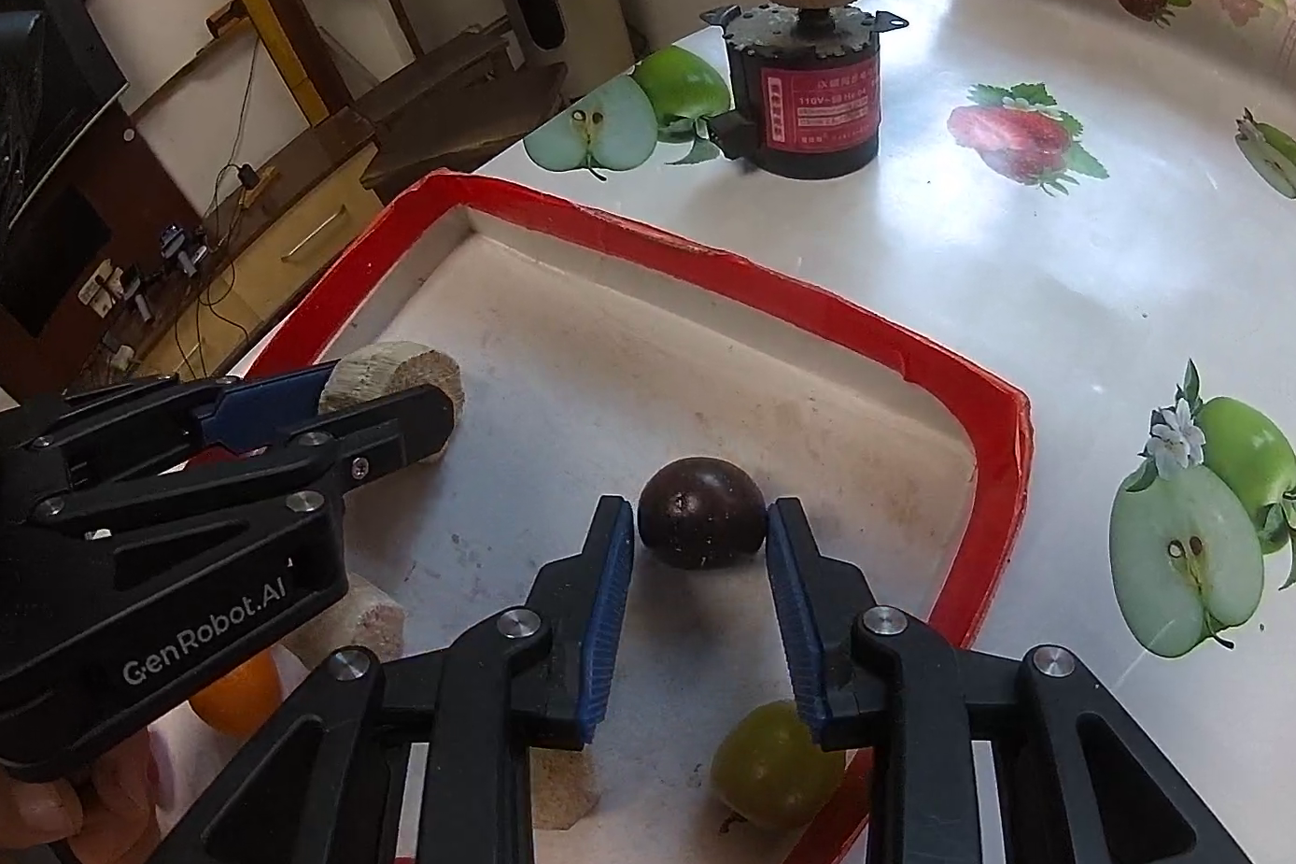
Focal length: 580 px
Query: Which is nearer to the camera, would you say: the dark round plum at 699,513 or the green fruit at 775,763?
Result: the green fruit
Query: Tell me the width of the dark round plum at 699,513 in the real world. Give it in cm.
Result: approx. 2.7 cm
